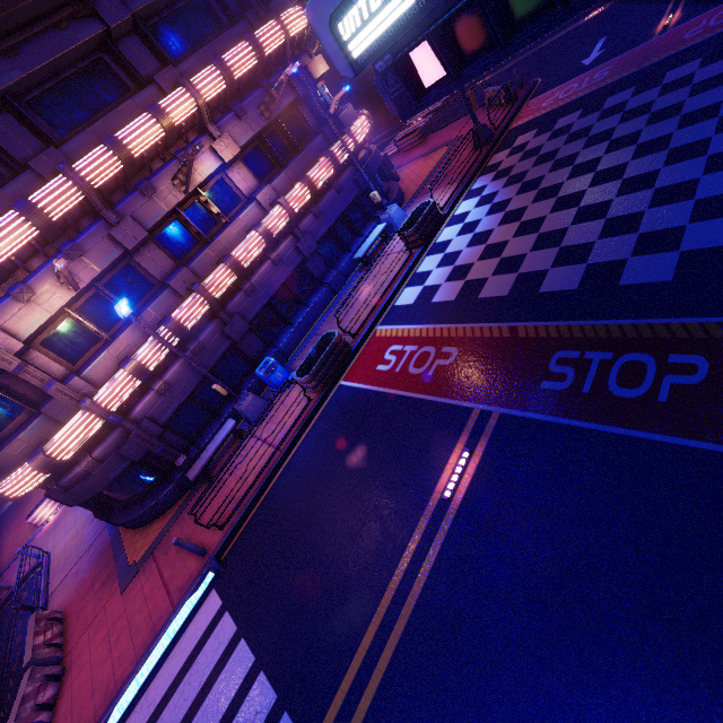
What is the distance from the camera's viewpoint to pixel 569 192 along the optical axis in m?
11.8

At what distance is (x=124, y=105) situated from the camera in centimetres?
1186

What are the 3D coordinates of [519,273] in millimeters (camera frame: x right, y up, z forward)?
(4645, 2581, 10656)

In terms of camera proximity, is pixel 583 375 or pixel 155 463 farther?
pixel 155 463

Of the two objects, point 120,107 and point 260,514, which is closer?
point 260,514

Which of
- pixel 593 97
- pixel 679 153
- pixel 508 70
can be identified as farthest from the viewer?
pixel 508 70

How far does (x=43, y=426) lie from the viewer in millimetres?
11086

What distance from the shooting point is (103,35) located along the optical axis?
11516 millimetres

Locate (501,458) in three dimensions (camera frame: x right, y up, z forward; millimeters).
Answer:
(2815, -1949, 7293)

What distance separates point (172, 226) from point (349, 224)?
8.34 m

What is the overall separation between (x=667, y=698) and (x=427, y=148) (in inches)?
1084

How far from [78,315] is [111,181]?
4.42m

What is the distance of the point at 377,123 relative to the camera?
43594 millimetres

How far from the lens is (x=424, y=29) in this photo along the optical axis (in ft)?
12.9

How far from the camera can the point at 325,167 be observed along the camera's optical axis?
15.8 metres

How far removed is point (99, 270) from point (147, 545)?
9.67 metres

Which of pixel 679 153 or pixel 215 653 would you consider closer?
pixel 215 653

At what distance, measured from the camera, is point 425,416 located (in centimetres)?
925

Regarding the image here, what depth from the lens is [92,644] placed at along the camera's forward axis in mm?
11172

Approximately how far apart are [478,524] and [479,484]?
0.79m

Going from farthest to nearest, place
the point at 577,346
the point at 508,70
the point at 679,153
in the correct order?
the point at 508,70
the point at 679,153
the point at 577,346

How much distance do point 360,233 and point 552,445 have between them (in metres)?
14.7

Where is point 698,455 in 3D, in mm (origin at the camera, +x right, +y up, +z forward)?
(5065, -1417, 5430)
